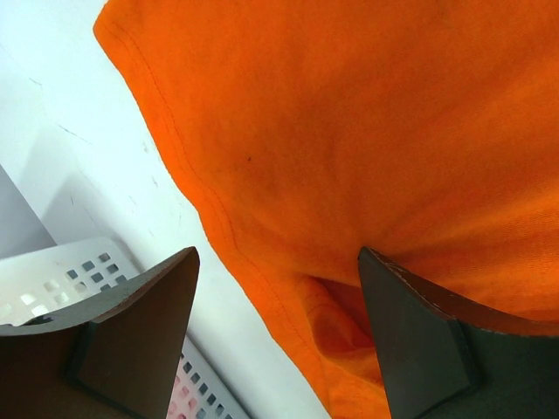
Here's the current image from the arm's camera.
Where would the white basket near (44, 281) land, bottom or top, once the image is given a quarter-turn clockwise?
top
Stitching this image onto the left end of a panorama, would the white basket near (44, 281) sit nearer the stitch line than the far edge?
no
